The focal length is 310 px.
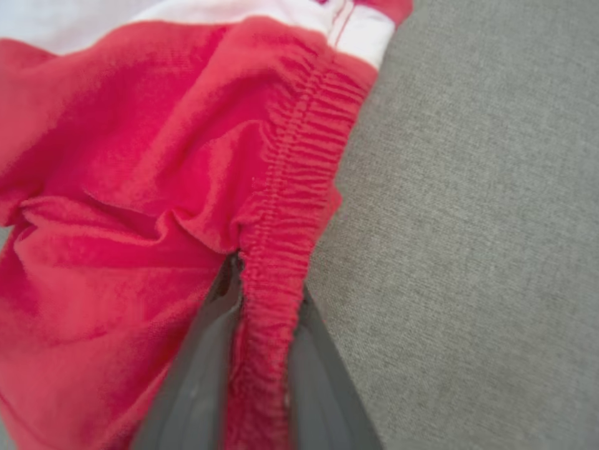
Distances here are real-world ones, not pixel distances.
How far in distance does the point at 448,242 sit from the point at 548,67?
0.10 m

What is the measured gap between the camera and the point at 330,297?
0.12 m

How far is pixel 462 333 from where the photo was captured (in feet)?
0.40

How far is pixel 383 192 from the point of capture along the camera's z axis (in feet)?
0.44

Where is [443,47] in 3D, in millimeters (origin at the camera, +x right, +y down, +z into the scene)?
(66, -81, 152)

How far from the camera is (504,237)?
13.0 cm

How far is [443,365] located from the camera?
12.1 cm

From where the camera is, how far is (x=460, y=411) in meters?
0.12

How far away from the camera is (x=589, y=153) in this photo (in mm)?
141

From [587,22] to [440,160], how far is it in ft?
0.37

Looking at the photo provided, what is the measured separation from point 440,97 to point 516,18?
62 mm

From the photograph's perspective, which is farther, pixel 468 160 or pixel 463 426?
pixel 468 160

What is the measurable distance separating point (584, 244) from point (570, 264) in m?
0.01

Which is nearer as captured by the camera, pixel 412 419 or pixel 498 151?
pixel 412 419

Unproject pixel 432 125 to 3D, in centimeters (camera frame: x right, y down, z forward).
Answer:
(5.7, -4.2, 14.1)

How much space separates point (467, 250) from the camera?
12.9cm

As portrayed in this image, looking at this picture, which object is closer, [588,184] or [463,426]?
[463,426]
